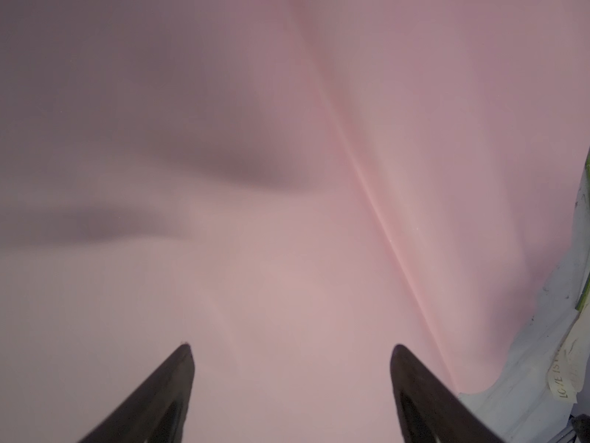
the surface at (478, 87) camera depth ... 19.8 centimeters.
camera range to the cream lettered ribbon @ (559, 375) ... 39.4 centimeters.
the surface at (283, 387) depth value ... 18.1 centimeters.
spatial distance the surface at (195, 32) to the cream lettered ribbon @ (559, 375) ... 62.3 centimeters.
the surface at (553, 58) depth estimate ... 23.3 centimeters.
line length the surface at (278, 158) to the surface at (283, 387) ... 15.1 centimeters.
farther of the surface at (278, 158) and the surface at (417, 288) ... The surface at (417, 288).
